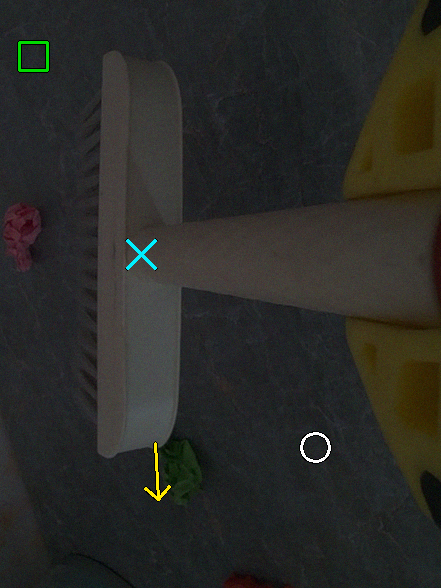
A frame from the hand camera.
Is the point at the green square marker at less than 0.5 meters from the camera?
Yes

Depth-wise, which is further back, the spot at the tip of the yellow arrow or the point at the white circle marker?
The spot at the tip of the yellow arrow

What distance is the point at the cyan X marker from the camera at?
0.16 meters

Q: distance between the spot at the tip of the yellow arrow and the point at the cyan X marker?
0.40 meters

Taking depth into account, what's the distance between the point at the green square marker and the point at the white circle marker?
0.36 meters

